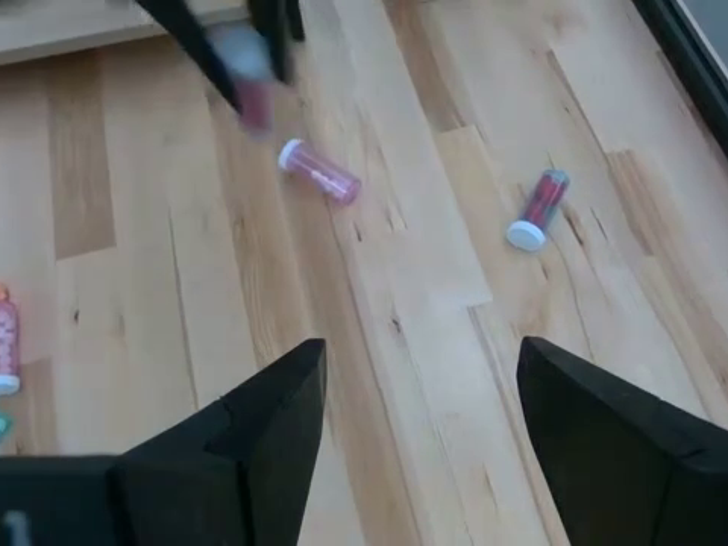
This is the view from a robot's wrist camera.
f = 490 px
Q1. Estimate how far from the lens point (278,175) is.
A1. 39.6 cm

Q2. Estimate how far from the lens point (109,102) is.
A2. 42.6 cm

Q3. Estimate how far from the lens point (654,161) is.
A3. 39.0 cm

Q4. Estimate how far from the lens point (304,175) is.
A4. 38.8 cm

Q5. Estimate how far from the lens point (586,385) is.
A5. 7.7 cm

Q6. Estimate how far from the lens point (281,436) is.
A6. 7.4 cm

